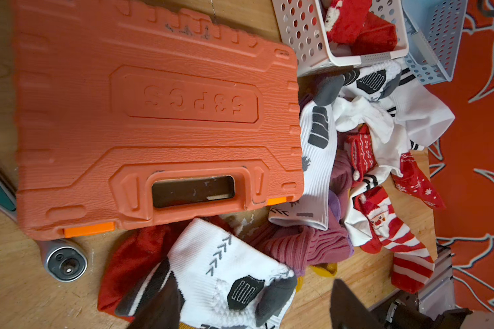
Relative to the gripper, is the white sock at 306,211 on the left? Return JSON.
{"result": false}
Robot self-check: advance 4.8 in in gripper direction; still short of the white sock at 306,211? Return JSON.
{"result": true}
